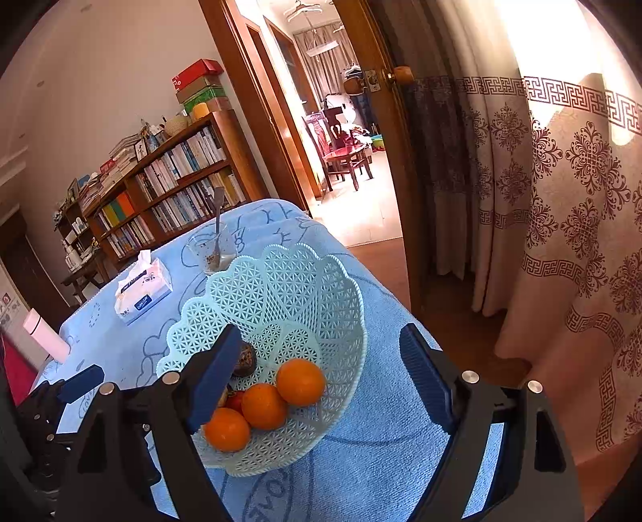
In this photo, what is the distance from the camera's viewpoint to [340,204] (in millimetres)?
2400

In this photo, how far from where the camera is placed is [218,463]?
0.386ft

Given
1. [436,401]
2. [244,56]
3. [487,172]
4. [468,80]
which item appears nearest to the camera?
[436,401]

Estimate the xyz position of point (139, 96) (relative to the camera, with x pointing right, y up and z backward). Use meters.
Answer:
(-1.078, 1.003, -0.934)

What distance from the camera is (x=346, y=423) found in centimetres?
15.4

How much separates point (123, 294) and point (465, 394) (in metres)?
0.507

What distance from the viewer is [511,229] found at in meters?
0.581

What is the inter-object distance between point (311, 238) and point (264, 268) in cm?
10.6

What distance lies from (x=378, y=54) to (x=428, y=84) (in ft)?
1.023

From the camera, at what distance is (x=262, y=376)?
0.209 meters

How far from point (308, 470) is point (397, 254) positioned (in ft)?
4.895

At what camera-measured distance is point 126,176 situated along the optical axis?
1151 millimetres

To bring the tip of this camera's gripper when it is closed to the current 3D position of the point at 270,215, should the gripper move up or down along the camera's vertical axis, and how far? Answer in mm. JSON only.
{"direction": "up", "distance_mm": 128}

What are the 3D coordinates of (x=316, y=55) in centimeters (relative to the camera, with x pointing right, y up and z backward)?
(-2.8, 400.2, -352.1)

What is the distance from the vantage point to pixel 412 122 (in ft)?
2.464

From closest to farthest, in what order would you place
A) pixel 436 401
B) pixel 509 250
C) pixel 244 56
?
pixel 436 401 < pixel 509 250 < pixel 244 56

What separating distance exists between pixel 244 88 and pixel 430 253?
4.183 ft

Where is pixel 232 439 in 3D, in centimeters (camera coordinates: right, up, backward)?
(-6.0, -12.5, -13.5)

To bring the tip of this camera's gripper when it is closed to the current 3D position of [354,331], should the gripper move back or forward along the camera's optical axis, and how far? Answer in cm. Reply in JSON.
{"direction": "forward", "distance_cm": 4.1}

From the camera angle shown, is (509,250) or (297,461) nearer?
(297,461)

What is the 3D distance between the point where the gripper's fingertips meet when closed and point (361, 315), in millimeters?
43

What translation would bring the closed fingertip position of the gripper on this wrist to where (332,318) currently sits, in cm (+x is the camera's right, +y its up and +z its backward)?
(1.2, -1.1, -8.1)

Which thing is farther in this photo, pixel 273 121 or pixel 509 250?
pixel 273 121

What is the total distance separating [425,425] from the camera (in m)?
0.123

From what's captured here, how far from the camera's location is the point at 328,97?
13.149ft

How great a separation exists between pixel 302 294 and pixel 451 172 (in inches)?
32.79
